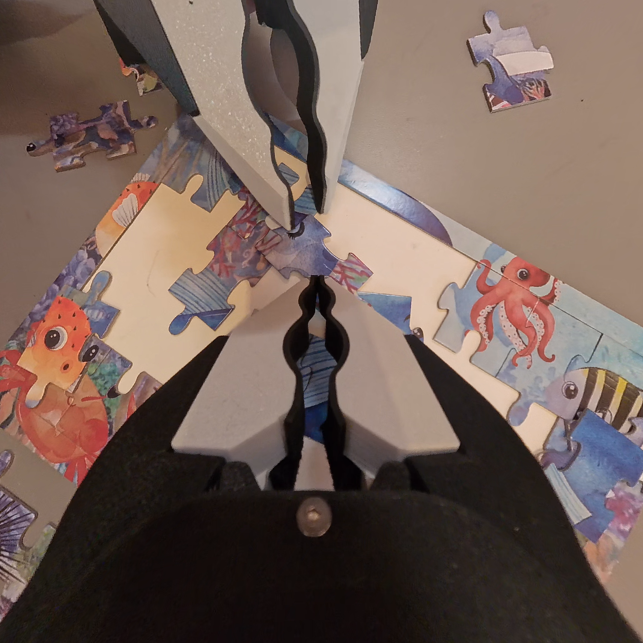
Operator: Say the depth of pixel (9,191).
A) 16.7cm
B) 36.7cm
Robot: A
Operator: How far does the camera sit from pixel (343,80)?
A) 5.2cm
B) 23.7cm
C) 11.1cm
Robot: C
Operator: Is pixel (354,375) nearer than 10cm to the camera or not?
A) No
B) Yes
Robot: B
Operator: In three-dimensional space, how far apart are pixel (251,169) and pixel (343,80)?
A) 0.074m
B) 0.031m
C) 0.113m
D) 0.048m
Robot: D
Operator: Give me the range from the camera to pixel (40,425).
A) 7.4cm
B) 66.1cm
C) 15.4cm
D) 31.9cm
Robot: C
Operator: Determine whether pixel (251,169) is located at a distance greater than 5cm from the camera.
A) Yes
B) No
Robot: A
